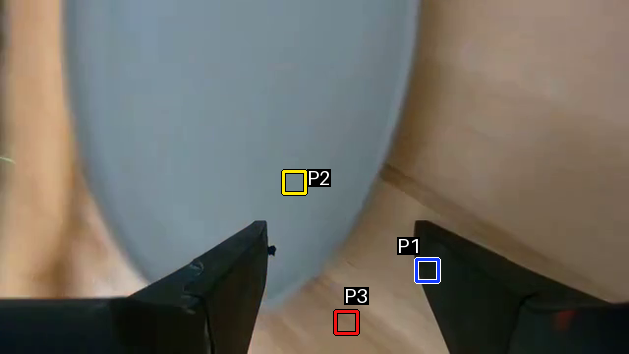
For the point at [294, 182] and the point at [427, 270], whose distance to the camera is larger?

The point at [294, 182].

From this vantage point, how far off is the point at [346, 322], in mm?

Around 140 millimetres.

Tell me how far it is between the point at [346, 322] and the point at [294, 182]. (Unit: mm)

Around 66 millimetres.

